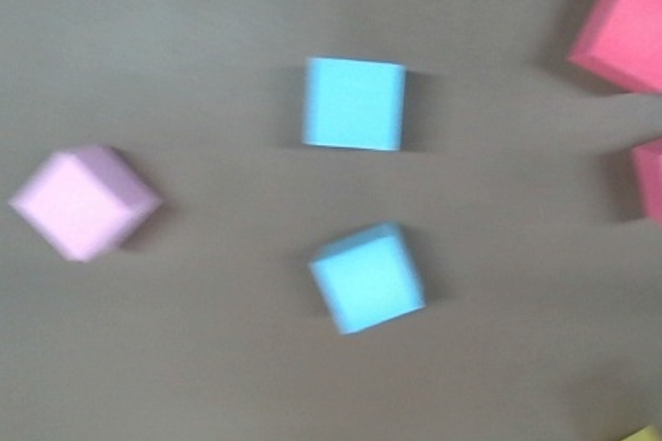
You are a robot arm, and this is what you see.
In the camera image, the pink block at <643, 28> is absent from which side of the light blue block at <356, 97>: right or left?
left
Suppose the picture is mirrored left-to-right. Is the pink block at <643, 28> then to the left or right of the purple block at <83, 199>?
left
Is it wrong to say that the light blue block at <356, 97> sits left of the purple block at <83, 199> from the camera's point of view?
yes
